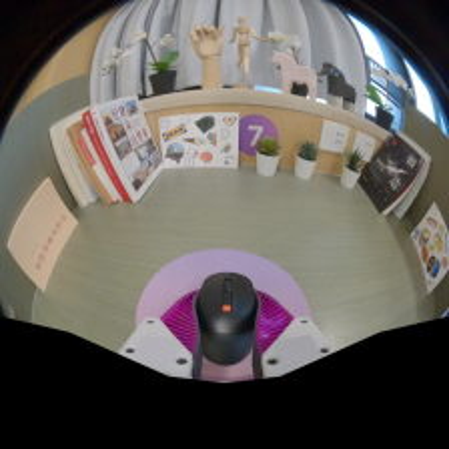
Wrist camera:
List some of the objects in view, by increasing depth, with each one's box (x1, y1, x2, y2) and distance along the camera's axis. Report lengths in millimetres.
purple round mat: [160, 291, 293, 353]; 99 mm
book: [82, 96, 162, 202]; 287 mm
small potted succulent: [341, 148, 363, 188]; 368 mm
small potted succulent: [295, 140, 319, 180]; 384 mm
small potted succulent: [257, 136, 281, 176]; 391 mm
sticker sheet: [158, 112, 239, 168]; 417 mm

